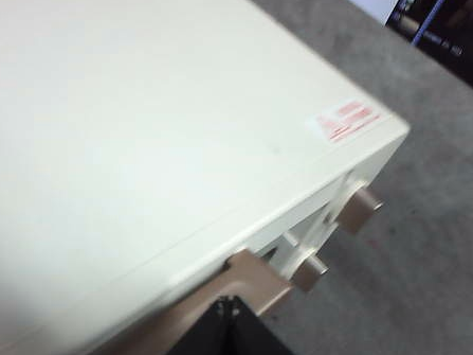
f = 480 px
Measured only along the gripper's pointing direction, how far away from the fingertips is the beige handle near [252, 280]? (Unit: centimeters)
7.1 cm
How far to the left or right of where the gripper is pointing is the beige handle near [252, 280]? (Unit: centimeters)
0.9 cm to the right
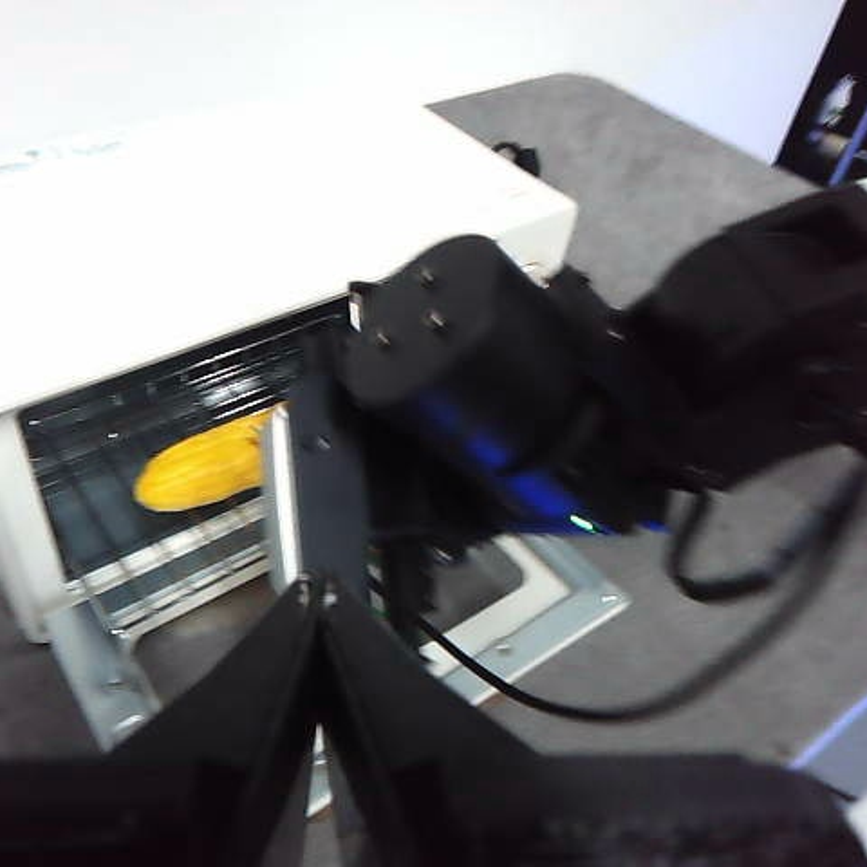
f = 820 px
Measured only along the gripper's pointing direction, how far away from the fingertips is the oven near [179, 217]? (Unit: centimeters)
34.1 cm
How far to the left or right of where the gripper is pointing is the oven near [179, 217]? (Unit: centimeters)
7.4 cm to the left
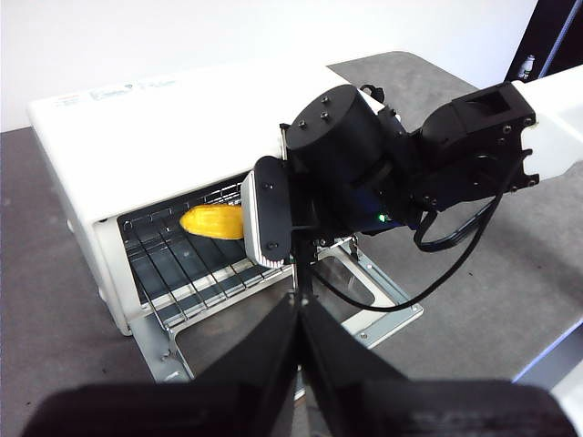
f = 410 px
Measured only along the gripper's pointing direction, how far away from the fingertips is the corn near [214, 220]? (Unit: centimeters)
22.0 cm
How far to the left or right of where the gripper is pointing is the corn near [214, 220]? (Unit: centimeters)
7.2 cm to the left
